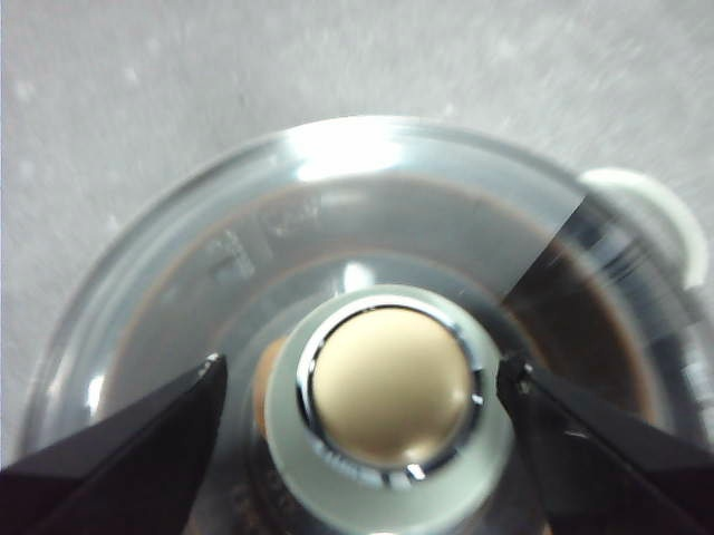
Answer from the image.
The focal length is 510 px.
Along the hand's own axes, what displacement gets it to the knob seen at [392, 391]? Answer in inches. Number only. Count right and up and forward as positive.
[0.3, 0.0, -0.3]
